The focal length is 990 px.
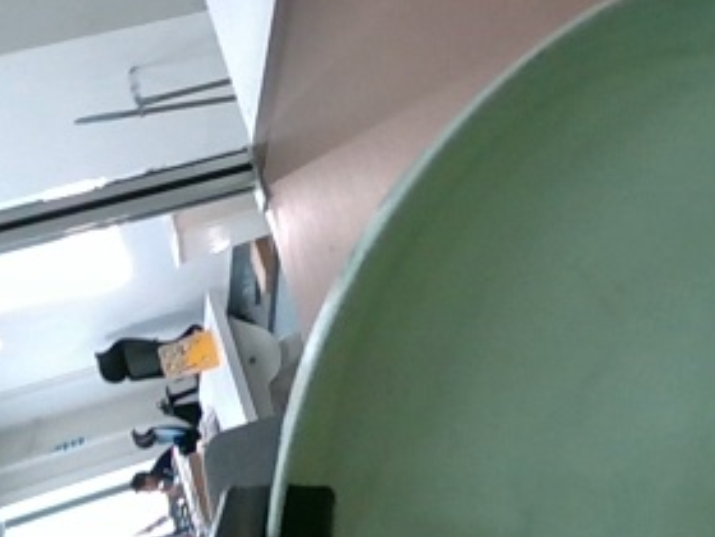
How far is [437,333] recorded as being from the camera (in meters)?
0.160

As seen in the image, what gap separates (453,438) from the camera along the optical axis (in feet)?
0.551

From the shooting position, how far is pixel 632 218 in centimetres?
16.5

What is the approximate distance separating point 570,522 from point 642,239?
0.053 meters

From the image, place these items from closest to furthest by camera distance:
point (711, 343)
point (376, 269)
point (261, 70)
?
point (376, 269) → point (711, 343) → point (261, 70)

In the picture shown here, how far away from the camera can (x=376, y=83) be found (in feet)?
2.085

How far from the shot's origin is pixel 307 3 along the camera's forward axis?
740mm

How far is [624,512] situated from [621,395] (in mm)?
23

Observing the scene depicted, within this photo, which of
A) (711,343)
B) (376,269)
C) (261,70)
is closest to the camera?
(376,269)

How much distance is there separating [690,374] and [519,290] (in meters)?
0.041

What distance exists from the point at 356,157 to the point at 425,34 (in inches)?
8.51

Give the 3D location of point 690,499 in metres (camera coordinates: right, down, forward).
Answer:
(0.062, 0.043, 0.191)

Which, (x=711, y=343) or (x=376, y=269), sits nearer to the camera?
(x=376, y=269)

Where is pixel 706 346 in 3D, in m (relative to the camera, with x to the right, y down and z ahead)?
(0.063, 0.014, 0.181)

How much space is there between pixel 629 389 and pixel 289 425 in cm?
6.5

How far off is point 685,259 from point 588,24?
0.052 meters

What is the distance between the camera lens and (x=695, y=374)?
183mm

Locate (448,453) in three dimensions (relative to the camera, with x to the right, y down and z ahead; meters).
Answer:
(0.015, 0.030, 0.168)

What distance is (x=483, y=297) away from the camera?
0.532 feet

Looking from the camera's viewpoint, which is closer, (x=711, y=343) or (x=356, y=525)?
(x=356, y=525)

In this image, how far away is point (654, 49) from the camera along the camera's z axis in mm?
148

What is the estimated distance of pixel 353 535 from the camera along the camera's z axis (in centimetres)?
16.0
